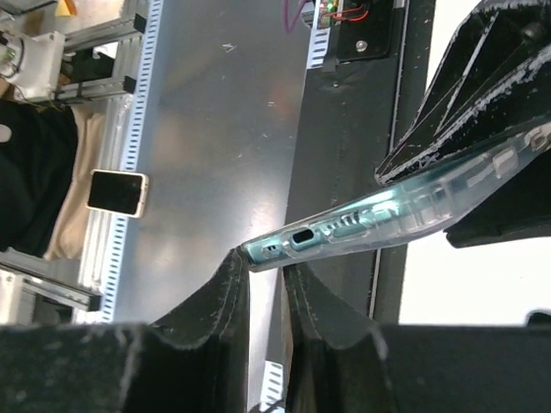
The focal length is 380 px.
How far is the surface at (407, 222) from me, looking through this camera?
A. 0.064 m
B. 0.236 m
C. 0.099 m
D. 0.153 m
C. 0.099 m
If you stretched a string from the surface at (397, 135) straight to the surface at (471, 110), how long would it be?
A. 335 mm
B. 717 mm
A. 335 mm
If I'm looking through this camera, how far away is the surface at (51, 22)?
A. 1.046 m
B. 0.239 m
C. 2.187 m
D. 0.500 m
C. 2.187 m
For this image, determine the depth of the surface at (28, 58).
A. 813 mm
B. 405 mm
A. 813 mm
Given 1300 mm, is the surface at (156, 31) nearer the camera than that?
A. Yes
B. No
A. Yes
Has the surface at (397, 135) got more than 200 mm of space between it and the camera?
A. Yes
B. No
A. Yes
